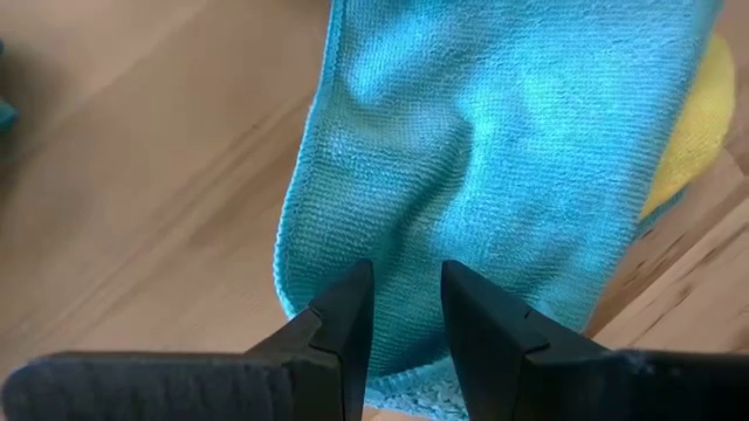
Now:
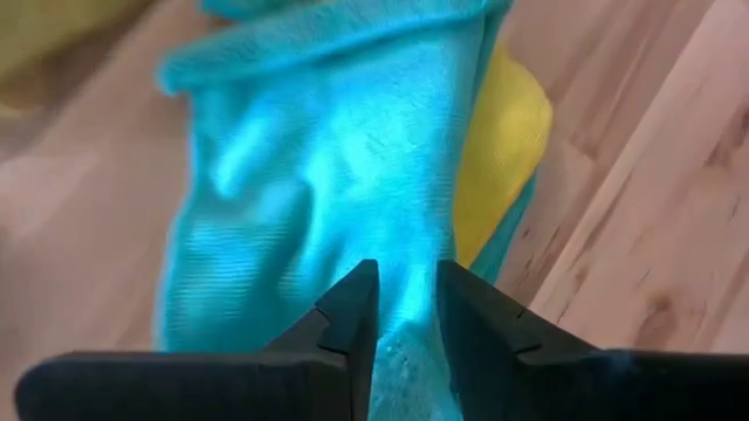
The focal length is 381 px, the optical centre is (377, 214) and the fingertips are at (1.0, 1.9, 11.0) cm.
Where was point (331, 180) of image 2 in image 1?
[501, 121]
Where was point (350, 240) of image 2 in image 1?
[514, 199]
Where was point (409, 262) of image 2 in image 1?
[583, 243]
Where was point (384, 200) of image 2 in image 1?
[570, 164]
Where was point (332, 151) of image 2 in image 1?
[509, 85]
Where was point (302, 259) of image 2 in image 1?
[450, 205]
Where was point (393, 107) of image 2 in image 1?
[604, 51]
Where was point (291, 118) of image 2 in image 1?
[465, 28]
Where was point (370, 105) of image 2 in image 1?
[573, 40]
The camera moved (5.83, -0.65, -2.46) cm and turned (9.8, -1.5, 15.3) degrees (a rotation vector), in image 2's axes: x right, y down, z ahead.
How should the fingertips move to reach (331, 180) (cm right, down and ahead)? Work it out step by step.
Same point in image 1: (501, 121)
Lens distortion: small
Without the rotation = (501, 121) rotated by (-9.8, 1.5, -15.3) degrees = (488, 157)
Shift in x = 488 − 331 = 157 px
Pixels from centre = 488 − 377 = 111 px
Depth = (focal length × move right − pixels from centre × move ahead) / shift = (381 × 5.83 − 111 × (-2.46)) / 157 = (2221.23 − (-273.06)) / 157 = 2494.29 / 157 = 15.9 cm
Right of the camera = (x − centre x) × depth / focal length = (331 − 377) × 15.9 / 381 = -1.9 cm
Down from the camera = (y − centre y) × depth / focal length = (180 − 214) × 15.9 / 381 = -1.4 cm
Offset = (right, down, depth) − fingertips = (-1.9, -1.4, 15.9) − (1.0, 1.9, 11.0) = (-2.9, -3.3, 4.9) cm
Would closing now pinch that exact spot? no
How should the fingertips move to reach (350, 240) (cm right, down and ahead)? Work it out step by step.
Same point in image 1: (514, 199)
Lens distortion: small
Without the rotation = (514, 199) rotated by (-9.8, 1.5, -15.3) degrees = (525, 226)
Shift in x = 525 − 350 = 175 px
Pixels from centre = 525 − 377 = 148 px
Depth = (focal length × move right − pixels from centre × move ahead) / shift = (381 × 5.83 − 148 × (-2.46)) / 175 = (2221.23 − (-364.08)) / 175 = 2585.31 / 175 = 14.8 cm
Right of the camera = (x − centre x) × depth / focal length = (350 − 377) × 14.8 / 381 = -1.0 cm
Down from the camera = (y − centre y) × depth / focal length = (240 − 214) × 14.8 / 381 = 1.0 cm
Offset = (right, down, depth) − fingertips = (-1.0, 1.0, 14.8) − (1.0, 1.9, 11.0) = (-2.0, -0.9, 3.8) cm
Would closing now pinch that exact spot? no
